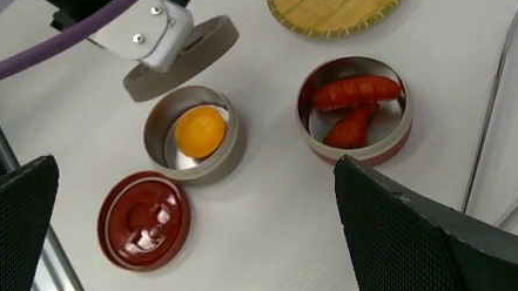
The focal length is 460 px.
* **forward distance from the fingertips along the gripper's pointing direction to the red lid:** 0.170 m
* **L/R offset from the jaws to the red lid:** left by 0.064 m
